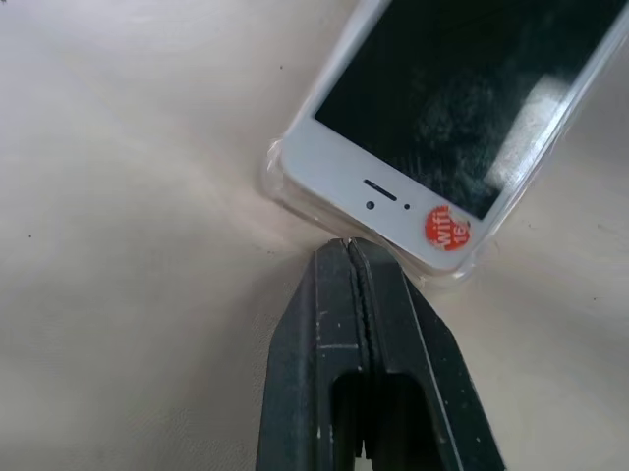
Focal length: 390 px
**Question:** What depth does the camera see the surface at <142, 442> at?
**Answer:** 8.4 cm

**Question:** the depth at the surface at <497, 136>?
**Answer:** 10.0 cm

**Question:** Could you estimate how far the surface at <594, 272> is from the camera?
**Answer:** 10.4 cm

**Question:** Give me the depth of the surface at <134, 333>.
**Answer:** 9.3 cm

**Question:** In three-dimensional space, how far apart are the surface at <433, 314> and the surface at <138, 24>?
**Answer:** 12.3 cm

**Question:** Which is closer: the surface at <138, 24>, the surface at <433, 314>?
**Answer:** The surface at <433, 314>

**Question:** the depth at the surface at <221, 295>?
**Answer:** 9.7 cm

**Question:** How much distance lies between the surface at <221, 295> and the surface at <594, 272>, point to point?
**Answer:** 9.9 cm

